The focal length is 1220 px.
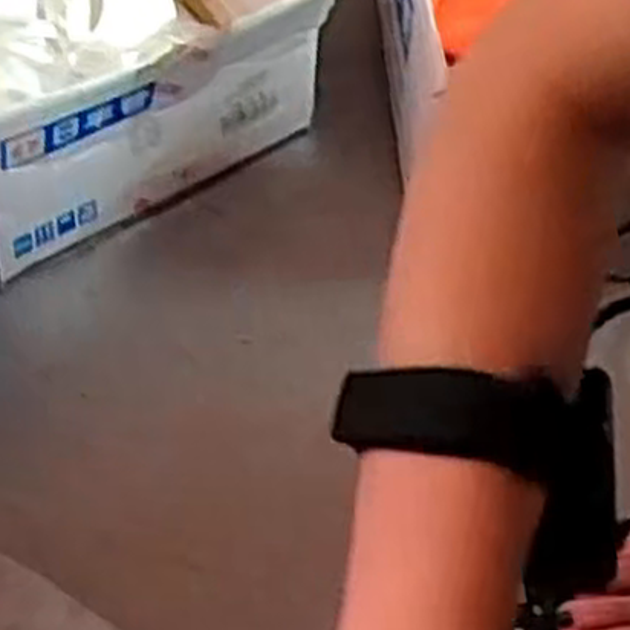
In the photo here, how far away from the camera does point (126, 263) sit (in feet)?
1.994

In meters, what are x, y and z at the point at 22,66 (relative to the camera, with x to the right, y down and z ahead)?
(-0.141, -0.119, 0.587)

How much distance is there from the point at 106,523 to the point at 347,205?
23.9 cm

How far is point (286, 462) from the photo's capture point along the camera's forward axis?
1.826 ft

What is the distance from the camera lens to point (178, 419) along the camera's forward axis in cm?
56.6

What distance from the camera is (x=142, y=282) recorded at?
603 mm

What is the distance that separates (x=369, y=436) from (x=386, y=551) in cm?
3.4

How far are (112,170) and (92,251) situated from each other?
0.042m

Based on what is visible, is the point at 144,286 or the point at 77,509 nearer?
the point at 77,509

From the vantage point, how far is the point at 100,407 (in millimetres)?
564

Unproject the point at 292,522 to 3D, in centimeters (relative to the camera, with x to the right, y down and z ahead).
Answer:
(-1.0, 9.2, 54.0)

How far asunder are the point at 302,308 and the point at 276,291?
15 millimetres

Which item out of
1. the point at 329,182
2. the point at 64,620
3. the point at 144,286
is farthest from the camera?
the point at 329,182

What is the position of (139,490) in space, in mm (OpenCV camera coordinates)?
(-78, 78, 540)

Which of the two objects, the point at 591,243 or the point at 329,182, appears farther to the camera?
the point at 329,182

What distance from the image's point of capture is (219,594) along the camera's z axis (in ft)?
1.703

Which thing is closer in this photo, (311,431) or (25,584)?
(25,584)

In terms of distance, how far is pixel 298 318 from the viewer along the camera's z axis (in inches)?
23.53

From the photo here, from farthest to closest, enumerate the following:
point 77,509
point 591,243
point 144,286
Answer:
1. point 144,286
2. point 77,509
3. point 591,243

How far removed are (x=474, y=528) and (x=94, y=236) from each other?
1.077ft

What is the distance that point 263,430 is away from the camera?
56.6 cm

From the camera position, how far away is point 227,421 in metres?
0.567

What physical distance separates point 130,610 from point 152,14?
29.2 centimetres
